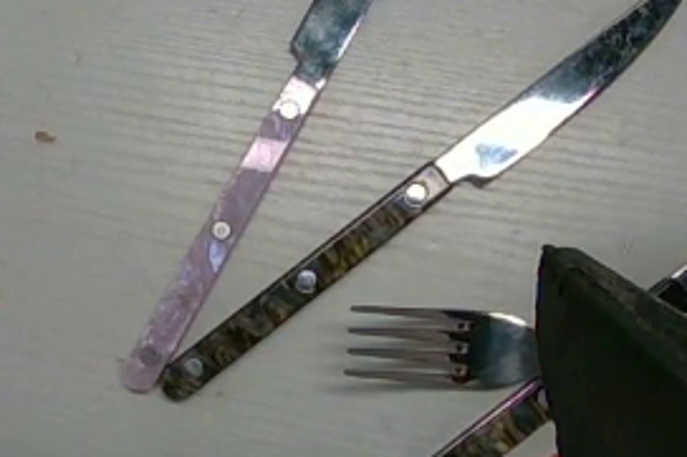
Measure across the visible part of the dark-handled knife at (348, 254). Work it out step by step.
True size ≈ 21.8 cm
Edge pixels: (166, 393), (677, 6)
Apparent size = √((677 − 166)² + (393 − 6)²) = 641 px
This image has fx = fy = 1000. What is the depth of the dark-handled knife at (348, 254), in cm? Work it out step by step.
Depth = focal length × true size ÷ apparent size = 1000 × 21.8 ÷ 641 = 34.0 cm
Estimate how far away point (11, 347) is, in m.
0.32
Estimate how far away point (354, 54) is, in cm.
34.1
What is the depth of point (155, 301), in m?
0.33
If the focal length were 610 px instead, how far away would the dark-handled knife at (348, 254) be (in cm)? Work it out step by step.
Depth = focal length × true size ÷ apparent size = 610 × 21.8 ÷ 641 = 20.7 cm
